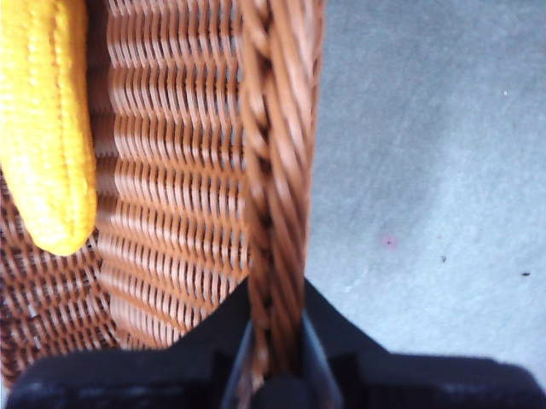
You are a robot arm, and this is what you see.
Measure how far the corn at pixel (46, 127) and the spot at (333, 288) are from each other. about 20.8 centimeters
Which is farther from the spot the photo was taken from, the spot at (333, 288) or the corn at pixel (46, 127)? the spot at (333, 288)
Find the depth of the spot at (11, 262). about 22.5 centimeters
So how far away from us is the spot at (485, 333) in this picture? about 27.9 centimeters
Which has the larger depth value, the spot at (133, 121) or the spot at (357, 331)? the spot at (133, 121)
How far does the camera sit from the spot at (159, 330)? about 20.8 centimeters
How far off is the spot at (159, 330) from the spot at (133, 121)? about 11.1 centimeters
